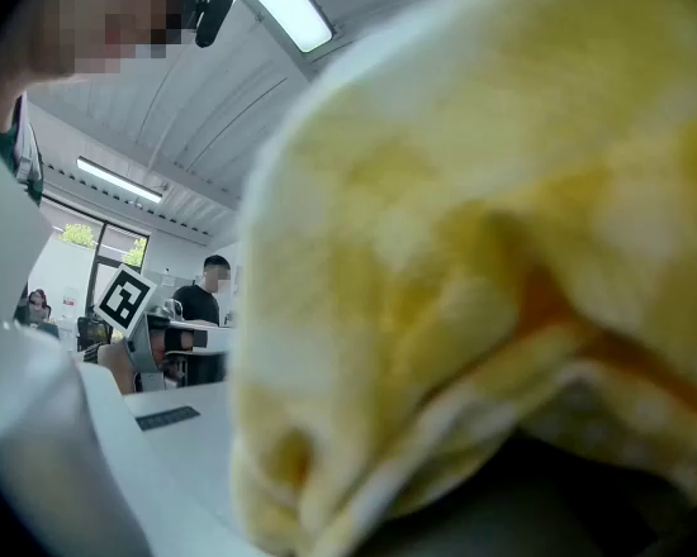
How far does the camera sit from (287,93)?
1103mm

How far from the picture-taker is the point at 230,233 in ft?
11.018

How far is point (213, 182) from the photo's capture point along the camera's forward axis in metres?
2.174

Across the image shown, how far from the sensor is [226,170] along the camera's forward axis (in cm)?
196.0

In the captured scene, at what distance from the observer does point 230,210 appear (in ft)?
8.576

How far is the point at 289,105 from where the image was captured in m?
1.222

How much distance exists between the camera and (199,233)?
3.571 meters

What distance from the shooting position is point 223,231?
344.7cm
